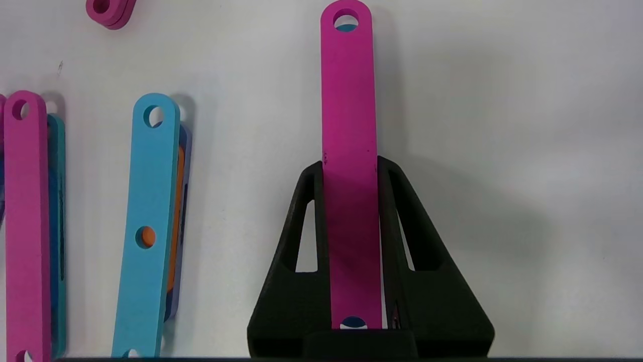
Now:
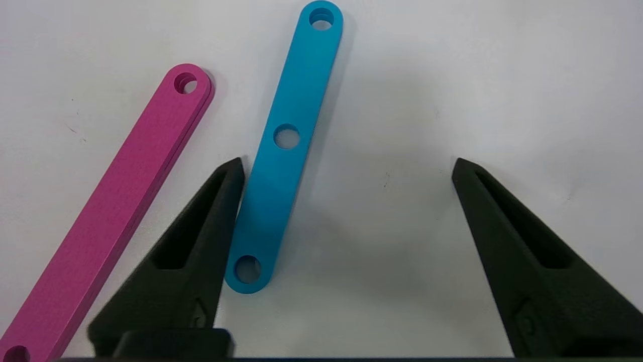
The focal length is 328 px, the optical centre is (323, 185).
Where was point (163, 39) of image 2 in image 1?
out of view
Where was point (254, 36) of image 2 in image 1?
out of view
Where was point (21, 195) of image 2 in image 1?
out of view
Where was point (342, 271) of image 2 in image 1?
out of view
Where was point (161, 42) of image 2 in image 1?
out of view
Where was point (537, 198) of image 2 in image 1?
out of view
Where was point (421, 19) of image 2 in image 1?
out of view
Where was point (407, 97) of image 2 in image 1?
out of view
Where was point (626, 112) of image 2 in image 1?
out of view
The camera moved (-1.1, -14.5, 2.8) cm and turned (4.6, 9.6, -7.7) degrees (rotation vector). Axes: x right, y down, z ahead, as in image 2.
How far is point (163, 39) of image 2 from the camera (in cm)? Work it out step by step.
In image 1: out of view, so can't triangulate
Depth ~ 13.8 cm
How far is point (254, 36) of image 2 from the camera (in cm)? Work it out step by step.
In image 1: out of view, so can't triangulate
Depth ~ 13.9 cm
